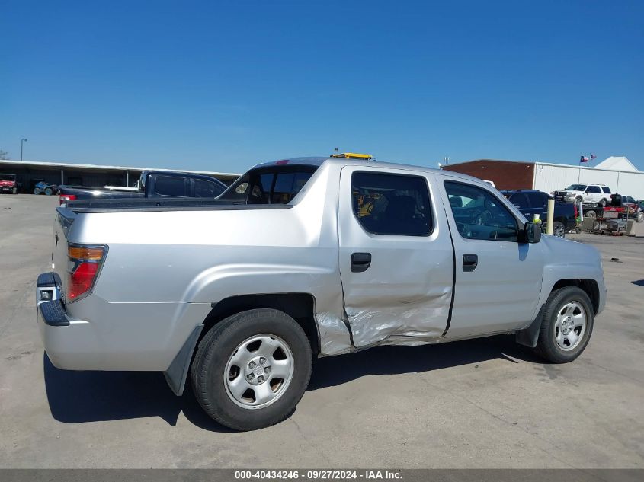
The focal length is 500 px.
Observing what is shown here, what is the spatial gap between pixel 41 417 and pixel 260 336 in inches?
68.0

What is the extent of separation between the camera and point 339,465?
3.13m

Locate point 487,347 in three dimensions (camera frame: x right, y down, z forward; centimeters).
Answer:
(185, 119, 564)

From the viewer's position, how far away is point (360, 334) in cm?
384

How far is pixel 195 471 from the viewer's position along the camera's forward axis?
119 inches

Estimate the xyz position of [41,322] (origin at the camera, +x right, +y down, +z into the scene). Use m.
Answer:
(-1.80, 0.52, 3.23)

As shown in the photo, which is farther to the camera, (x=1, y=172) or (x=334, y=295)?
(x=1, y=172)

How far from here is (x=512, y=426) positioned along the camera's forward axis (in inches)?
147

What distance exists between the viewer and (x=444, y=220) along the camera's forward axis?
420 cm

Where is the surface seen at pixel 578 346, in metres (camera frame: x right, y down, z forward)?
(2.63, 1.09, 5.18)

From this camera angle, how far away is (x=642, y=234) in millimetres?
25750

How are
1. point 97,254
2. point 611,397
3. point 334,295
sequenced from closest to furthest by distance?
point 97,254 < point 334,295 < point 611,397

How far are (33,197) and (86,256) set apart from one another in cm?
4381

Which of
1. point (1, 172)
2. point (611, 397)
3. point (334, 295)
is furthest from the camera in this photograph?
point (1, 172)

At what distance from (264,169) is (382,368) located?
2.21m

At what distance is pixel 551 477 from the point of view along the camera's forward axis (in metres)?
3.09

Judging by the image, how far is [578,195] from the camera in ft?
107

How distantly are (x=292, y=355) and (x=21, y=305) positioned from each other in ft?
15.7

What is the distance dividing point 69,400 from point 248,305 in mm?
1695

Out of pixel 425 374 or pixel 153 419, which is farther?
pixel 425 374

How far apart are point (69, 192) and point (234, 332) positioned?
9.98 meters

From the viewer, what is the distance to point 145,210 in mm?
3094

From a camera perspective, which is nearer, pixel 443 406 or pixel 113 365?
pixel 113 365
